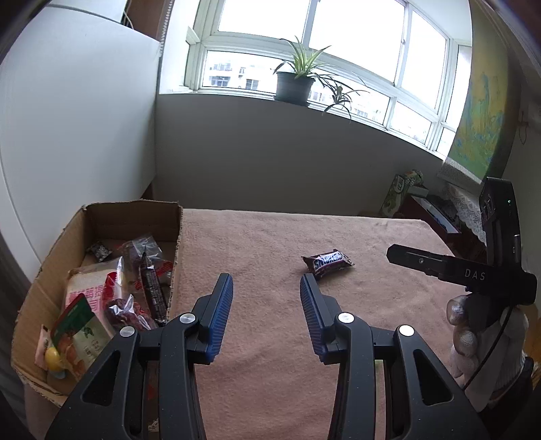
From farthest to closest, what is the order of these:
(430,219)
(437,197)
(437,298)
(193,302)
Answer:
(437,197), (430,219), (437,298), (193,302)

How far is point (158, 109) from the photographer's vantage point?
579mm

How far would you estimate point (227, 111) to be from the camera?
0.639 metres

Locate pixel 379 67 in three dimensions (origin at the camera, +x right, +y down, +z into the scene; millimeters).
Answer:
(945, -1320, 1170)

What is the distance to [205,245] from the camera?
29.2cm

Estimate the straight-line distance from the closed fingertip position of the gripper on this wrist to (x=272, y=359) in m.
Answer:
0.108

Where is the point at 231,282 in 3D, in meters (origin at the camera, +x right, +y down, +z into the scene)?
(-0.020, 0.033, 0.115)

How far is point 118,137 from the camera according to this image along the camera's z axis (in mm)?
379

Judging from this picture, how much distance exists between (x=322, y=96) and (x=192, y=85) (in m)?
0.929

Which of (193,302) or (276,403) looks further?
(193,302)

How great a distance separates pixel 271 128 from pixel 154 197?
547 mm

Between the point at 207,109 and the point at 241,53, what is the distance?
0.879 meters

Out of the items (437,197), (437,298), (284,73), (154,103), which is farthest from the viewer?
(437,197)

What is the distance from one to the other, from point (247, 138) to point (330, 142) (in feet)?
1.094

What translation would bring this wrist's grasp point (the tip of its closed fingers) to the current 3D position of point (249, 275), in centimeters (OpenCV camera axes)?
(-2.2, 3.0, 13.4)

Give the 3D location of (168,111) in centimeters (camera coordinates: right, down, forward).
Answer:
(-34.5, -39.9, 59.4)

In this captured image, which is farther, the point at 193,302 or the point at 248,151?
the point at 248,151

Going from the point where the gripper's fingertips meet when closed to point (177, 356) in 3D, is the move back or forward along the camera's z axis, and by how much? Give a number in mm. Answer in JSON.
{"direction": "back", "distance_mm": 76}

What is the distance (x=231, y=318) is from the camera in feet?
0.684

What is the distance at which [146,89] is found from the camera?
45.7 centimetres

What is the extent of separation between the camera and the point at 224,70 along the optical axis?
111.5cm

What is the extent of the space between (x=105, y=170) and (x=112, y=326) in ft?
1.311

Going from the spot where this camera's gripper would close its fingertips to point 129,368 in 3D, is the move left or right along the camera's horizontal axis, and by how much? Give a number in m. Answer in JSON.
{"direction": "left", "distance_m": 0.045}

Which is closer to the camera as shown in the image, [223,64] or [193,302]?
[193,302]

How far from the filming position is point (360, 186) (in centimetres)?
91.6

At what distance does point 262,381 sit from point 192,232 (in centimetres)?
23.3

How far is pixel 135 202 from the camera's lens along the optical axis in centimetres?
24.2
